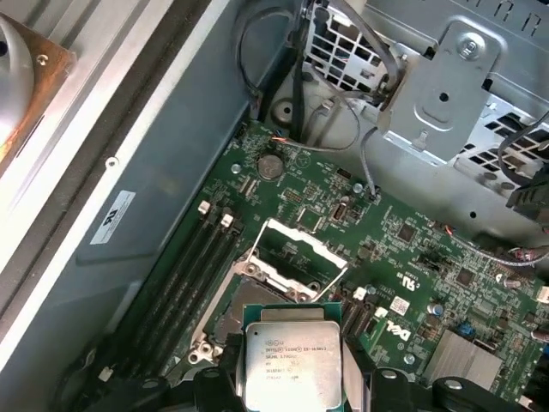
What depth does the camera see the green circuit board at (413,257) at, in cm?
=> Depth: 27.3 cm.
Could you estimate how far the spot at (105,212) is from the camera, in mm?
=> Roughly 156 mm from the viewpoint.
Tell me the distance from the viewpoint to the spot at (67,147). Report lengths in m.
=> 0.294 m from the camera.
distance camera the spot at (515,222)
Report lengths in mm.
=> That's 291 mm.
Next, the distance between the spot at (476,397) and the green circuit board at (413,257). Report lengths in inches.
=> It's about 7.4 in.
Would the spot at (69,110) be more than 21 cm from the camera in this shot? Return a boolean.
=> true
